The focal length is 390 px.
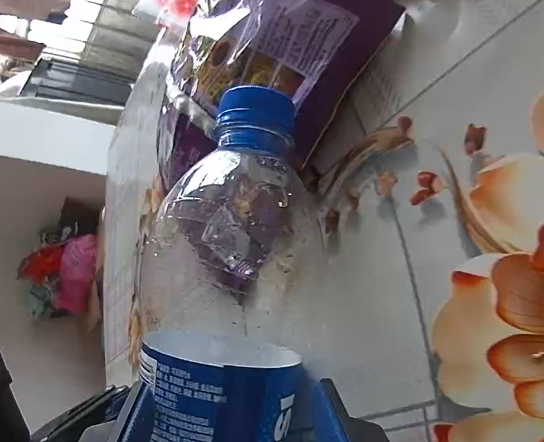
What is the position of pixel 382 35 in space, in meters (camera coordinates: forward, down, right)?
(0.138, -0.075, 0.044)

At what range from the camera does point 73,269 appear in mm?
1172

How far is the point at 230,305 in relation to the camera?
4.71 inches

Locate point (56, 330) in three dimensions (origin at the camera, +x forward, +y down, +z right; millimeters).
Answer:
(1368, 422, -886)

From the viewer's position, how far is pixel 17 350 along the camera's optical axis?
4.022ft

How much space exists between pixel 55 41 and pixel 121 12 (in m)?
0.465

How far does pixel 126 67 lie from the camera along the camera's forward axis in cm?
233.6

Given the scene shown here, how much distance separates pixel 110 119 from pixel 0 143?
1.547ft

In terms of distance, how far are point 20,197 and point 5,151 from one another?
193 millimetres

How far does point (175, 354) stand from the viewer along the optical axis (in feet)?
0.355

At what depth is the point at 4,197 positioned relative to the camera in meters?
1.154

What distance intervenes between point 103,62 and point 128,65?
0.172 metres

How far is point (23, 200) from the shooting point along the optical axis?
1.198 meters

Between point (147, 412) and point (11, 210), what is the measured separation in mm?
1454

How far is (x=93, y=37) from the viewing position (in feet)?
6.871

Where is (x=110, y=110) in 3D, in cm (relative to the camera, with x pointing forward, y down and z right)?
(142.6, -47.1, -62.9)

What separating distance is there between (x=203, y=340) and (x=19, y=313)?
62.49 inches

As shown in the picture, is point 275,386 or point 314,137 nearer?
point 275,386

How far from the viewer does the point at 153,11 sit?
0.290 m
